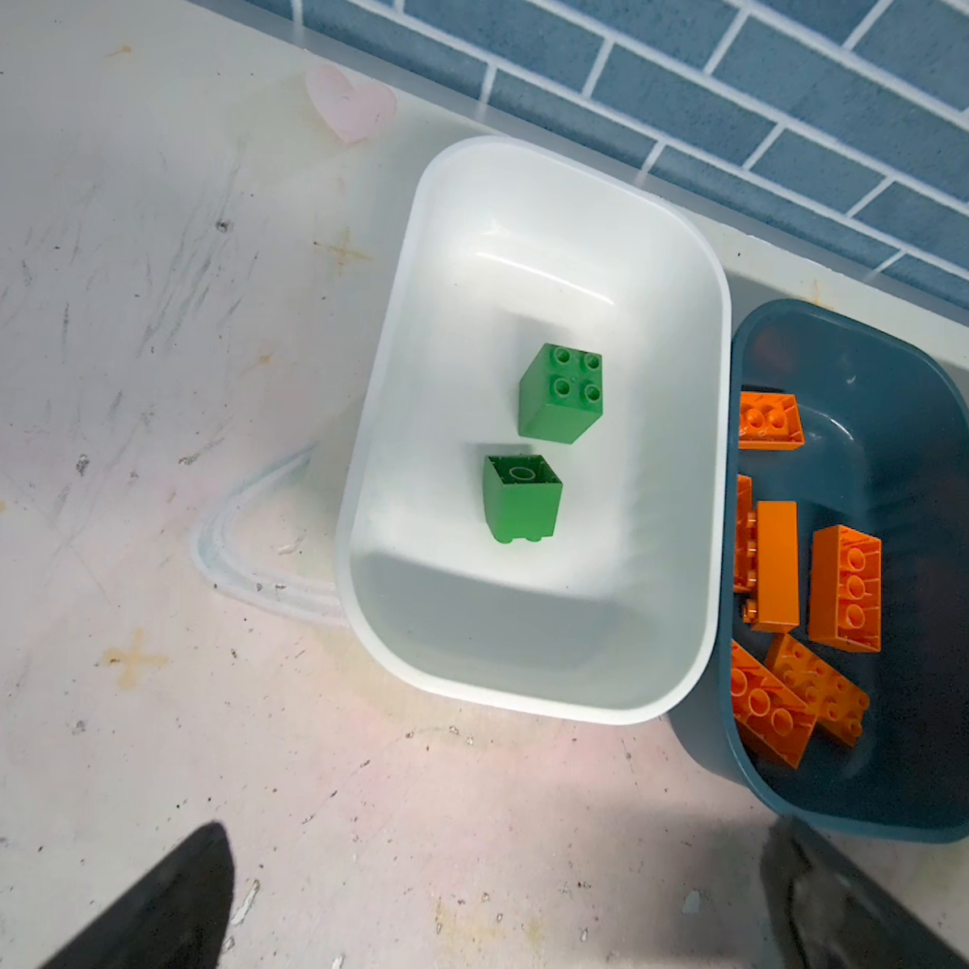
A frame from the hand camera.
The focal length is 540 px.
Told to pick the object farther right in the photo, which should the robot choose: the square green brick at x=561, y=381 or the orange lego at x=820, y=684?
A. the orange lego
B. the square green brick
A. the orange lego
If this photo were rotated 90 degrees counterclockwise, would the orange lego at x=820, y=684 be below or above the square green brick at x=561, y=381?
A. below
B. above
B. above
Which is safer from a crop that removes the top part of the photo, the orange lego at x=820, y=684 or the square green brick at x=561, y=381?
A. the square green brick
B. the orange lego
B. the orange lego
